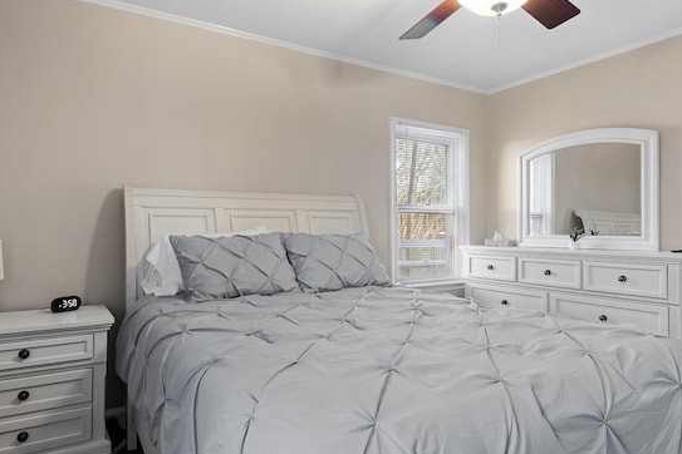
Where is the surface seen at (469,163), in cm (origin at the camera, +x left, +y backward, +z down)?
(-121, -437, -61)

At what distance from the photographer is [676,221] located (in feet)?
10.5

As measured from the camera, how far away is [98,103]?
2593 millimetres

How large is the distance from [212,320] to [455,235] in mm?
3052

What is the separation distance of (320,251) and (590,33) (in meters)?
2.41

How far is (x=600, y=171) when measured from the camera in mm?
3593

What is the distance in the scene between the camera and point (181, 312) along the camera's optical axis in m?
1.98

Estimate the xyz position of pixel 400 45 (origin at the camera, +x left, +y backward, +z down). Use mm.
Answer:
(-433, -3350, -1345)

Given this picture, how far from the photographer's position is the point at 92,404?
2.08 m

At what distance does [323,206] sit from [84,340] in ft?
5.92

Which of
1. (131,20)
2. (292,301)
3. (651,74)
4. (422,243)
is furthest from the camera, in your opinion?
(422,243)

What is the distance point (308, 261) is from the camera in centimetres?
265

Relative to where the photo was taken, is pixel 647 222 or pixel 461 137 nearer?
pixel 647 222

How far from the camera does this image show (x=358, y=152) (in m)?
3.67

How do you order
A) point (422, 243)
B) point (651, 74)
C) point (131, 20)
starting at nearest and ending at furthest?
point (131, 20), point (651, 74), point (422, 243)

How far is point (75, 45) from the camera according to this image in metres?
2.53

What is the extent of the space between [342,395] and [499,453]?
1.10ft

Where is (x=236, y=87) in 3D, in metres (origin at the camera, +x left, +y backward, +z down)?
(0.72, -3.08, -0.97)

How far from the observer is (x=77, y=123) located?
2534 millimetres

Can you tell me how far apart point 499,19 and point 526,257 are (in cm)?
179

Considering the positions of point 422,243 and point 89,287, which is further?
point 422,243

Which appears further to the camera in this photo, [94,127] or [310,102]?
[310,102]

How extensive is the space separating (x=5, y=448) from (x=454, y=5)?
279 cm
